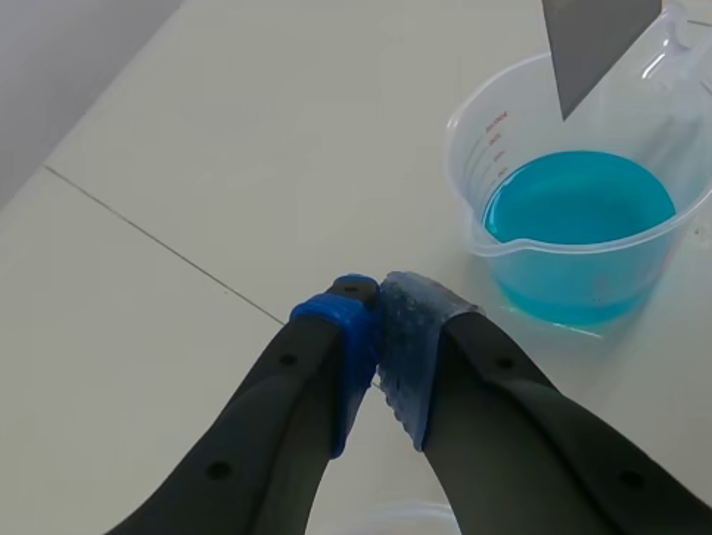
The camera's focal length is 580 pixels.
**Would you say point (526, 320) is behind point (190, 255), depth-wise, from the camera's view? Reply YES or NO.**
NO

**Point (526, 320) from point (280, 273), distance? Use centimeters.**
13.9 centimeters

**I'm wondering how far point (190, 255) is from point (487, 108). Use centimeters.**
20.5 centimeters

**I want to know how far point (174, 273) is from the camera. Use centimeters.**
36.2 centimeters

**Point (280, 273): how much farther than point (487, 108)? Use centimeters.**
8.6 centimeters

